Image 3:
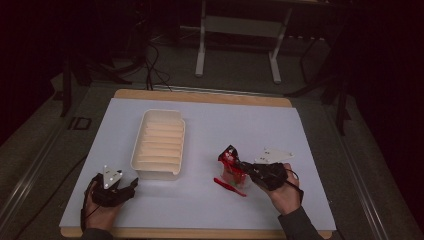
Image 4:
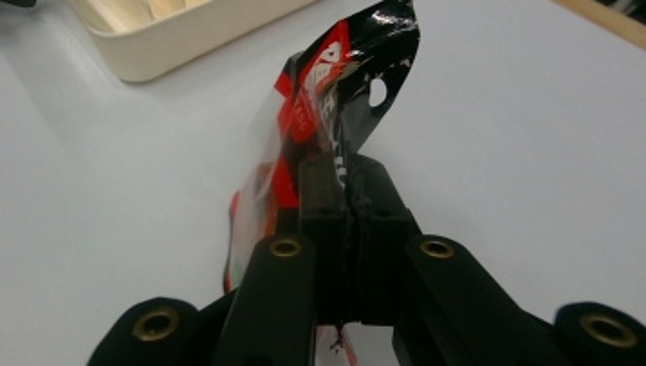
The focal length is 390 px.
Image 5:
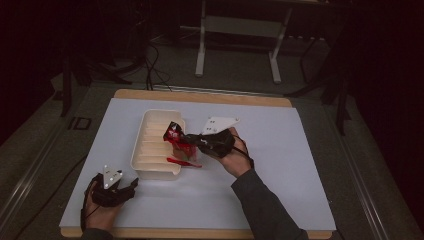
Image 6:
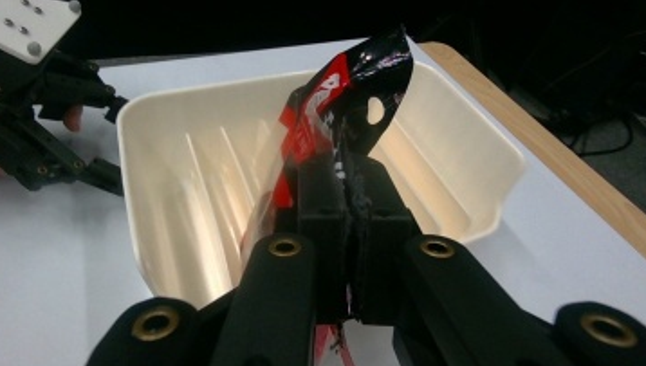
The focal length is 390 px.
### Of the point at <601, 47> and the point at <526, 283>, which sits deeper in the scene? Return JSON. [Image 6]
{"estimate": "point at <601, 47>"}

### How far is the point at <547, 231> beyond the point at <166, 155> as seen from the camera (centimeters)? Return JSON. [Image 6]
{"estimate_cm": 6.4}

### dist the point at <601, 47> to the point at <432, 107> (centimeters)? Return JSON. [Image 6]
{"estimate_cm": 118.8}

